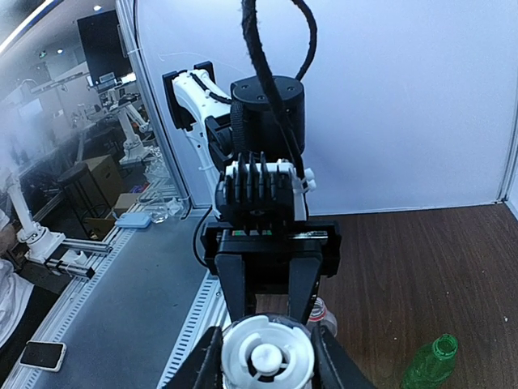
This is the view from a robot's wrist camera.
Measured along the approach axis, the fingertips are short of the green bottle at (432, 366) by 0.079m.
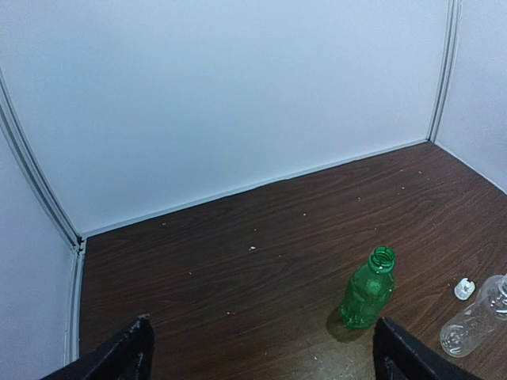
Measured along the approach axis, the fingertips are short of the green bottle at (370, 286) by 0.157m.
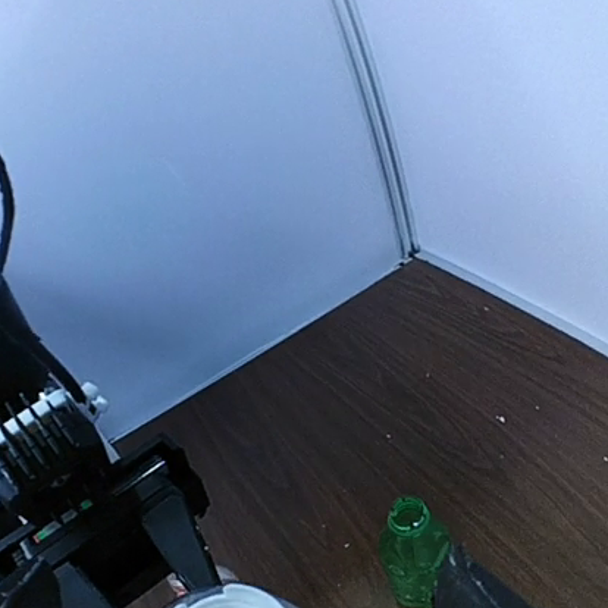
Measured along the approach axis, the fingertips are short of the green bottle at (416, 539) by 0.180m.
